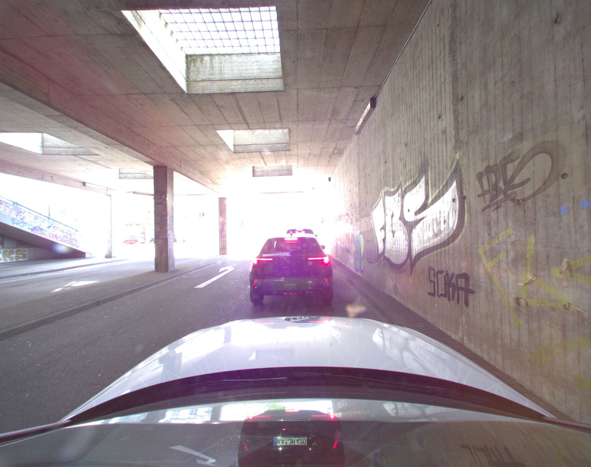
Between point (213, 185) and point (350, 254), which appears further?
point (213, 185)

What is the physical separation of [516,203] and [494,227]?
12.7 inches

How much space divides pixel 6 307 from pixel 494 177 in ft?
28.0

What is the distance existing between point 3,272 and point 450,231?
56.5 ft

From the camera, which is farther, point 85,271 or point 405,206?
point 85,271

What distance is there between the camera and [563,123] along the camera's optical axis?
170 centimetres

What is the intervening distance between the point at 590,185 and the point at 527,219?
1.57 ft

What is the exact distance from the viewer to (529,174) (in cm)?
196

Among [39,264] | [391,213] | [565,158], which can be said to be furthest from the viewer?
[39,264]

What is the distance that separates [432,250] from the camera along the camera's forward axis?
3.35 metres

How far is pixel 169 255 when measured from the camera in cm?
866

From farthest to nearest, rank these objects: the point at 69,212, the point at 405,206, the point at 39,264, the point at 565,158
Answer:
the point at 69,212 → the point at 39,264 → the point at 405,206 → the point at 565,158

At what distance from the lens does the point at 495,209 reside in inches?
90.4

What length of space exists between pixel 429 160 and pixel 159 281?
7893mm

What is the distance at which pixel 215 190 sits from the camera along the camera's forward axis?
44.6 ft

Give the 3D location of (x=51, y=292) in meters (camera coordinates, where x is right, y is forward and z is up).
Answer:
(-6.83, 6.07, -1.64)

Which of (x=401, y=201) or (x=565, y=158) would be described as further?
(x=401, y=201)

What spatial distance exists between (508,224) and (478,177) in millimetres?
630

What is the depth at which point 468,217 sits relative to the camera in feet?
8.72

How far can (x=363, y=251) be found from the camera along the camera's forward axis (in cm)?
699

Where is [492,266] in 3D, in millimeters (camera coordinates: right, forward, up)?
(2043, 2341, -358)

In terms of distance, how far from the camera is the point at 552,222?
1.79m

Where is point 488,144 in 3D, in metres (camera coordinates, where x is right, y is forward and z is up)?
(2.03, 2.37, 0.93)
